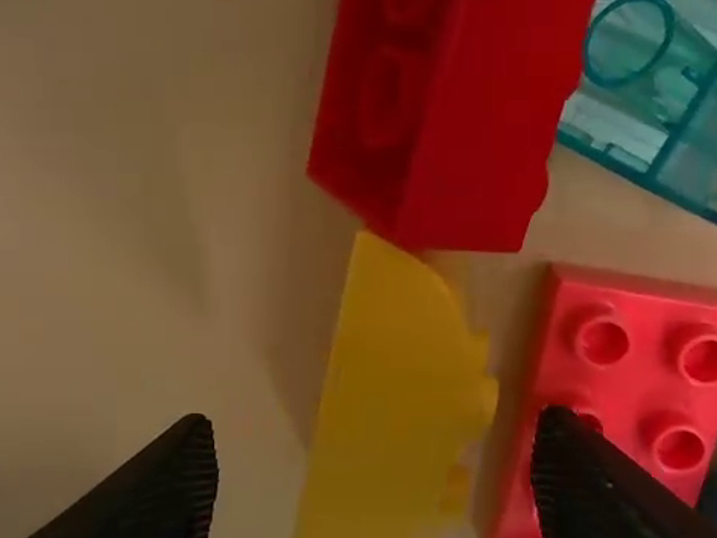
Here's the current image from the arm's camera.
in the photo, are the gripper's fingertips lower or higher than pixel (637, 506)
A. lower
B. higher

B.

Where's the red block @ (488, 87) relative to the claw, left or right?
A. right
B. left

A.

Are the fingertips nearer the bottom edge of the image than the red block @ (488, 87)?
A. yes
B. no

A.

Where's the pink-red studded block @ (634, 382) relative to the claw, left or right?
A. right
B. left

A.

